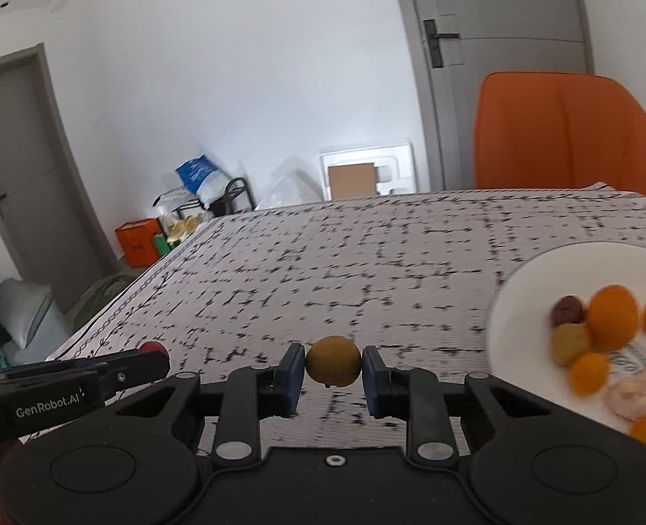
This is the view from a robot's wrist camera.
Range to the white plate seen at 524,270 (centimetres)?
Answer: Somewhere near 20.1 centimetres.
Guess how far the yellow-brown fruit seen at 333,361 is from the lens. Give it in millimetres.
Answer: 125 millimetres from the camera.
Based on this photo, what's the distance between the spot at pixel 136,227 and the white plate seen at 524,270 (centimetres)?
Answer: My estimate is 244.4 centimetres.
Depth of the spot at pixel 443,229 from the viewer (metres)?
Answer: The depth is 0.342 metres.
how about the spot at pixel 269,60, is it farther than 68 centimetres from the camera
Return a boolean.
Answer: True
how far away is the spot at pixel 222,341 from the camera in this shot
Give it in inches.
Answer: The spot at pixel 222,341 sits about 10.5 inches away.
